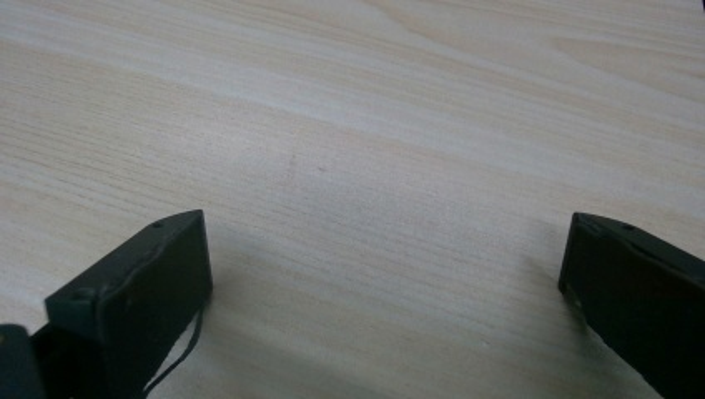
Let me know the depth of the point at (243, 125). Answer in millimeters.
123 mm
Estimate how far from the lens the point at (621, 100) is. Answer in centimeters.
12.8 cm
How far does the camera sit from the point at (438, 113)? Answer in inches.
4.9 in
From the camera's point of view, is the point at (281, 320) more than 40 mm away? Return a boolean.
true
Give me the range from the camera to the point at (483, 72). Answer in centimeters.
13.4 cm
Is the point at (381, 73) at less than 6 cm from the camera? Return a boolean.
false
